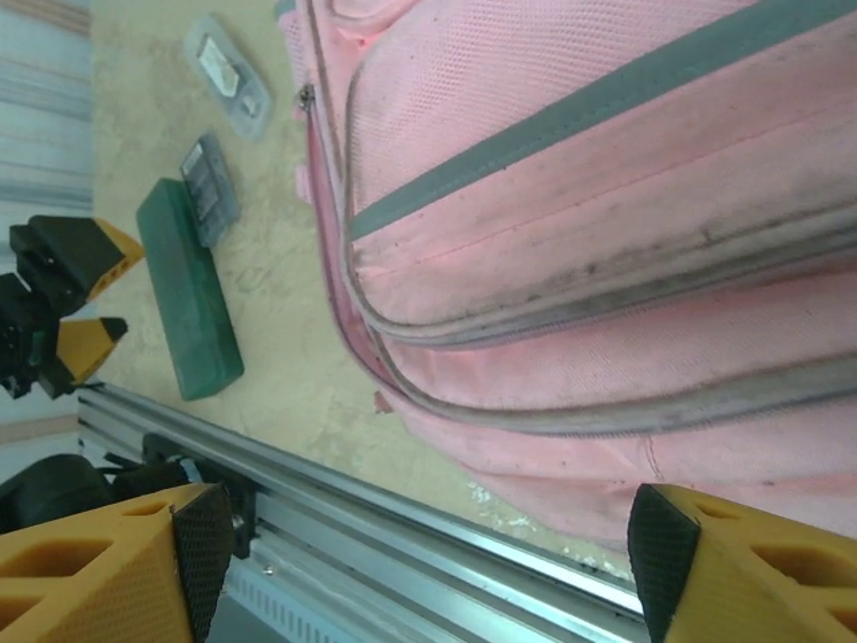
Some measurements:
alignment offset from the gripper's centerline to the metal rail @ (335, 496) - Left 7.2 centimetres, down 21.4 centimetres.
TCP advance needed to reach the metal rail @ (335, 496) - 22.1 centimetres.
